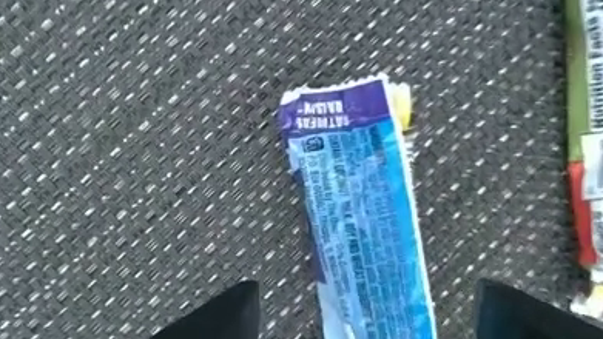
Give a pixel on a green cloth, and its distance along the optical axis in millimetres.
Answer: Can't see any green cloth.
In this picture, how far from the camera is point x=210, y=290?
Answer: 134 millimetres.
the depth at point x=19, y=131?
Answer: 131 millimetres.
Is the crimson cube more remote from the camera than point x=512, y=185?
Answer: Not in this picture.
